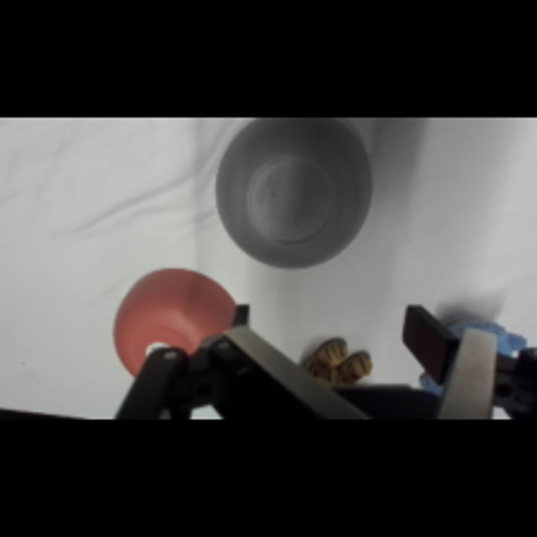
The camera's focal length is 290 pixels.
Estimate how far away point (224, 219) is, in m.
0.31
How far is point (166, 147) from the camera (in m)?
0.33
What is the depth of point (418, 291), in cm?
36.7
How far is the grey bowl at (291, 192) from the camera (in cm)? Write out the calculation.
Physical span ≈ 15.8 cm
Edges: (216, 192), (370, 192)
Span in pixels = 370 - 216 = 154 px
Distance from the camera = focal length * physical span / span in pixels = 290 * 15.8 / 154 = 29.8 cm
